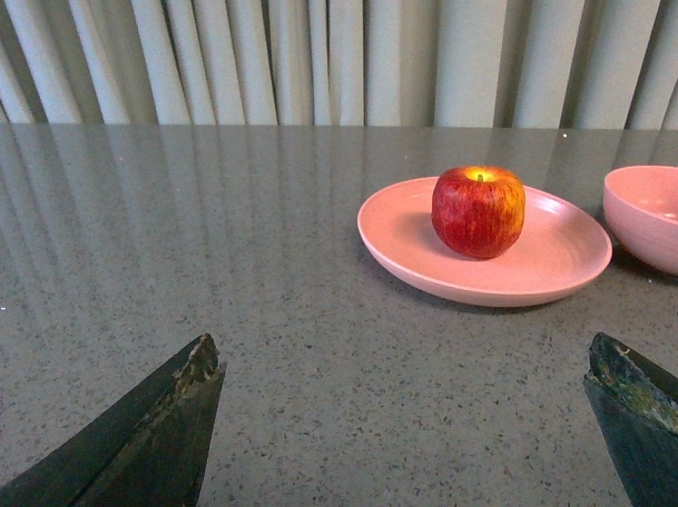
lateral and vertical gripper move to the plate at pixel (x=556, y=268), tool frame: 5.6 inches to the right / 4.5 inches down
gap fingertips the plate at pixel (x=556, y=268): 10.8 inches
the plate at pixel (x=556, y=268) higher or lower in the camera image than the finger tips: higher
